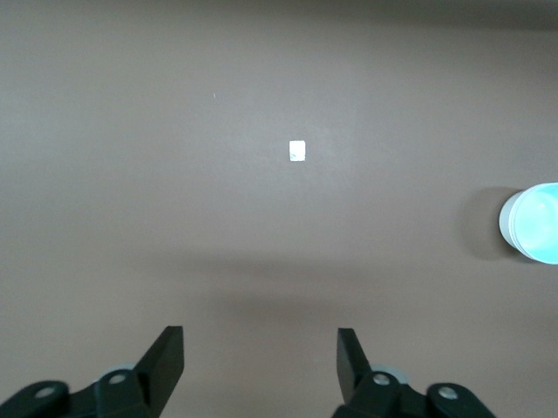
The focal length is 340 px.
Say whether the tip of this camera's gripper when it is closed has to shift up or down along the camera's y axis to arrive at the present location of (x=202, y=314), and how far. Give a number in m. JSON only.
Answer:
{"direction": "down", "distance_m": 0.108}

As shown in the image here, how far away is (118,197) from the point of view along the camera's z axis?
55.5 centimetres

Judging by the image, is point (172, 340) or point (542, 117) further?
point (542, 117)

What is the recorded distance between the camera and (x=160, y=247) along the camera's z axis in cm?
55.8

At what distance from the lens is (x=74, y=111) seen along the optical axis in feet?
1.798

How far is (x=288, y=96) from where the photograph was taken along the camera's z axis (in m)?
0.541

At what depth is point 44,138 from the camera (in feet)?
1.809

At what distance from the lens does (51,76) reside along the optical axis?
54.5 cm

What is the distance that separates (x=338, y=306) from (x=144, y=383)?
47.2 centimetres

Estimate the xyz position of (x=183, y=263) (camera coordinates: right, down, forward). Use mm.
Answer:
(-162, 84, 558)

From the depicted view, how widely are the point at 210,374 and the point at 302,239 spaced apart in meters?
0.278

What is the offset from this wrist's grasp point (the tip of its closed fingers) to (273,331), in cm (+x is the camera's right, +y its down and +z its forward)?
(-0.4, 13.5, 39.7)

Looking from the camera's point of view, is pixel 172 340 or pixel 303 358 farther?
pixel 303 358

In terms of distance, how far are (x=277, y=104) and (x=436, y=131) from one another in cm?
25.8

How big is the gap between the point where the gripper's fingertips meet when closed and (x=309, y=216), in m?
0.394

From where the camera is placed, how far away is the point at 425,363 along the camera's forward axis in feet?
1.832

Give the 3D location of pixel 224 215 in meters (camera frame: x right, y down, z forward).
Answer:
(-0.093, 0.004, 0.553)

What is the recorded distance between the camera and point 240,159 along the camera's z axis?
0.548 meters

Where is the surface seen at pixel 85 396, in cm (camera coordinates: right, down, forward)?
(-6.3, 5.9, 10.8)

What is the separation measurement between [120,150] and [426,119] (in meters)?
0.498

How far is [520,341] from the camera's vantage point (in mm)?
555

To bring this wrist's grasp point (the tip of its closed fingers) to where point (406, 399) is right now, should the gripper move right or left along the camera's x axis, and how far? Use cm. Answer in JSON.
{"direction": "right", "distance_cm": 5.0}

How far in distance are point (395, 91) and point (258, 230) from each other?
0.314 m

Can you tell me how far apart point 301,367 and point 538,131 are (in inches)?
21.38
